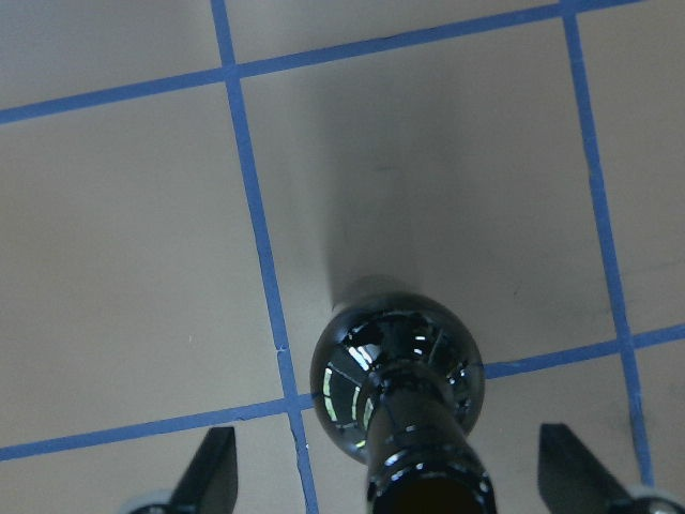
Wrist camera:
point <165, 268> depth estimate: 35.3 centimetres.
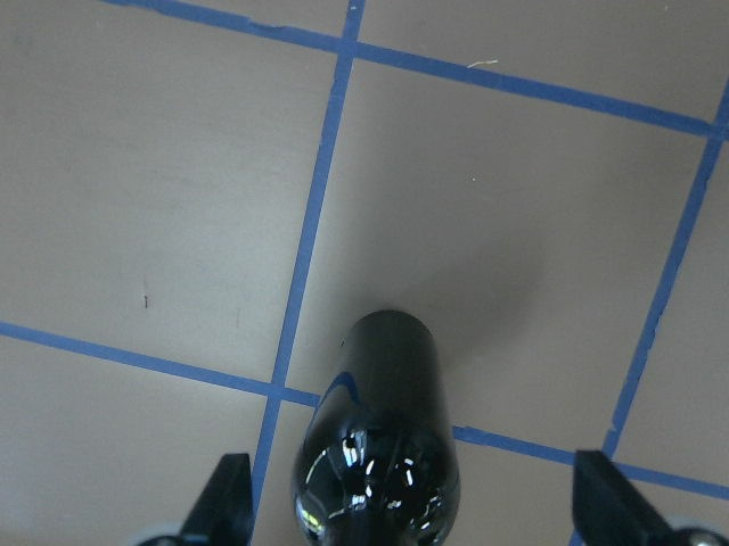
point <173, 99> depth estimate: 34.5 centimetres.
